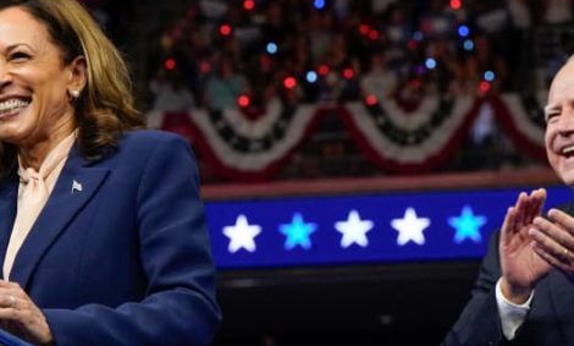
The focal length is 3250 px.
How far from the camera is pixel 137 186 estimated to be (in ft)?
17.0

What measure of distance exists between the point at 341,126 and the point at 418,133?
490mm

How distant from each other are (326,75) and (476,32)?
110 cm

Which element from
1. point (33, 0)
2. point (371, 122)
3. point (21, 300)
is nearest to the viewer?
point (21, 300)

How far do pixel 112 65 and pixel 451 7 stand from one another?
16973 mm

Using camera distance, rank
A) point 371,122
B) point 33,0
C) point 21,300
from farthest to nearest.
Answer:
point 371,122
point 33,0
point 21,300

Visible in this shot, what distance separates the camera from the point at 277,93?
2120cm

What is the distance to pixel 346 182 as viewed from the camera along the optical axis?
827 inches

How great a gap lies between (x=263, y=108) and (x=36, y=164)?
50.6 ft

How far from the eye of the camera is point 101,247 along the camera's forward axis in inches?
199

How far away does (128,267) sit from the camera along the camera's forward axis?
5.10 m

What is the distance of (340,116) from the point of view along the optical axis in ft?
67.0

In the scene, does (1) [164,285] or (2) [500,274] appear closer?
(1) [164,285]

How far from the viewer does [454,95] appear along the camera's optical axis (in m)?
20.4

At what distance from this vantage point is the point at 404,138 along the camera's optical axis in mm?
20598

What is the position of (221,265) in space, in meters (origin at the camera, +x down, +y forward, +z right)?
(0.61, 21.44, -0.43)

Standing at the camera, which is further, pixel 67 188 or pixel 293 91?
pixel 293 91

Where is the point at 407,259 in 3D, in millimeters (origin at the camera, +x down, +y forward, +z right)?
(572, 21424, 793)

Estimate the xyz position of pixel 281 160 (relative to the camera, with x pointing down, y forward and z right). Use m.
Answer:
(-0.08, 20.84, -0.04)

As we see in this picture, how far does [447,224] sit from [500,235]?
1519 centimetres

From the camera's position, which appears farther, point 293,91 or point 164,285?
point 293,91

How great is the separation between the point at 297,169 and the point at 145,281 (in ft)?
52.1

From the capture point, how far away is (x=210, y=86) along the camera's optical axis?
21513mm
